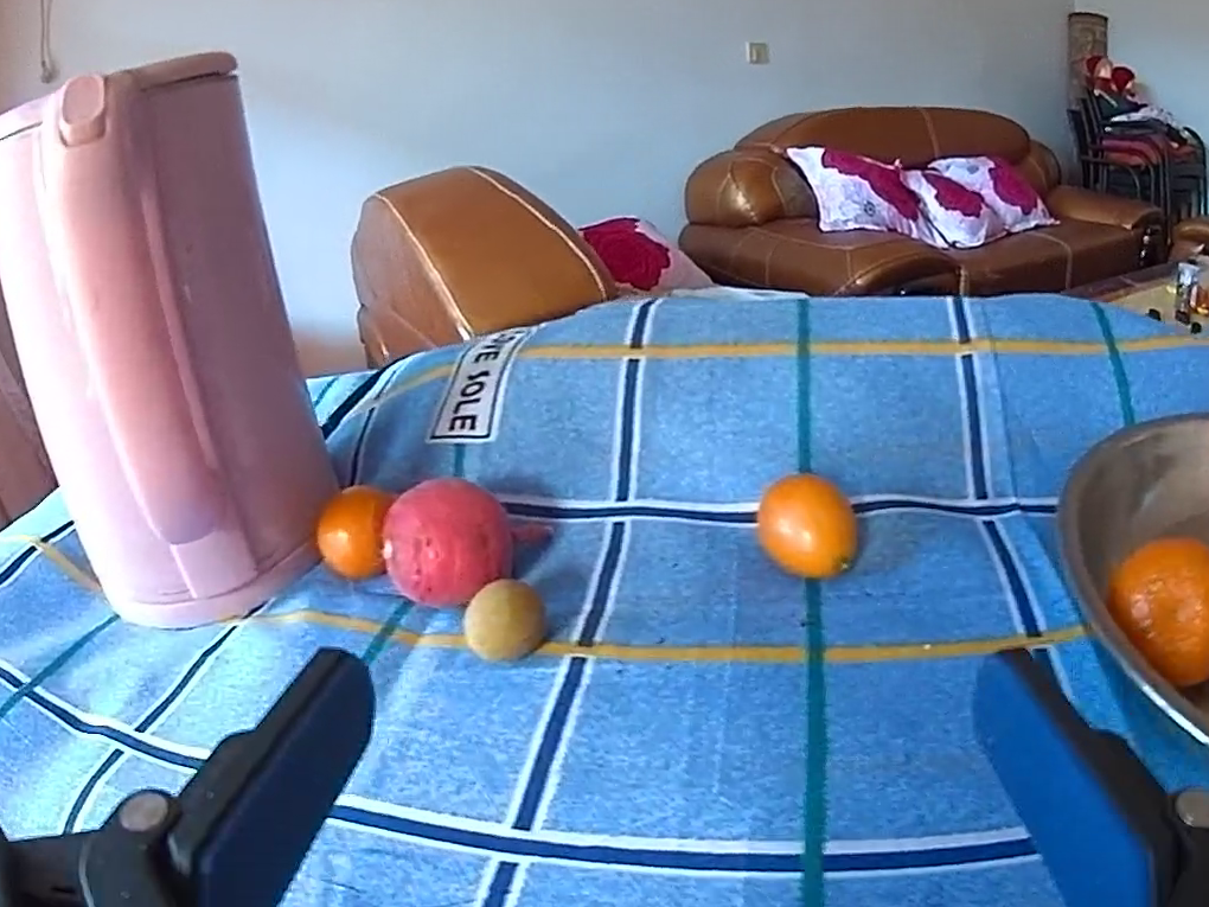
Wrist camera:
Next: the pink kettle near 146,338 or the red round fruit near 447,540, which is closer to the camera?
pink kettle
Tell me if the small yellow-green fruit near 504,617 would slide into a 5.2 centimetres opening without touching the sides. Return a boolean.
True
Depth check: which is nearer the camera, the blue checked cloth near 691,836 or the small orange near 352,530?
blue checked cloth
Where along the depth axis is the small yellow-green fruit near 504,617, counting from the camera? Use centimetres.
23.0
